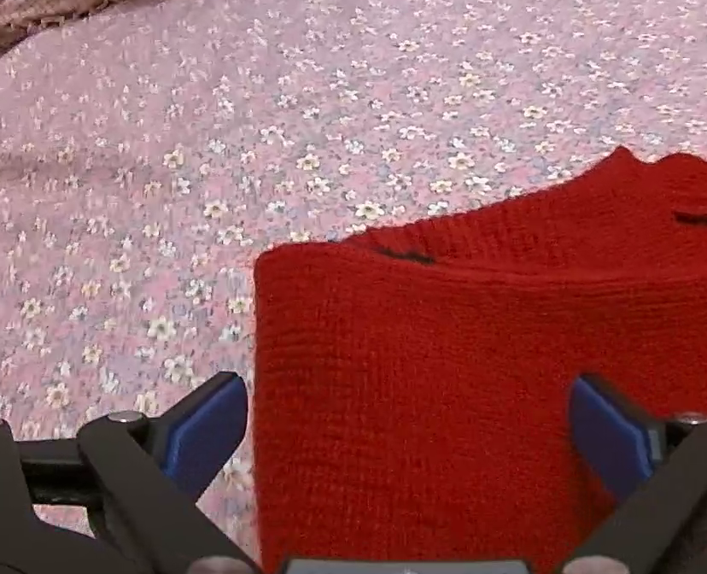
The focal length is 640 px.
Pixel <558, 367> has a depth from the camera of 17.5 cm.
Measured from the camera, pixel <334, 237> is 26.3 cm away.
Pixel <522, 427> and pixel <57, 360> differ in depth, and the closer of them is pixel <522, 427>.
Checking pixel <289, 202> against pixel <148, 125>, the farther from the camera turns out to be pixel <148, 125>.
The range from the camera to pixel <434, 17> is 36.7 cm.
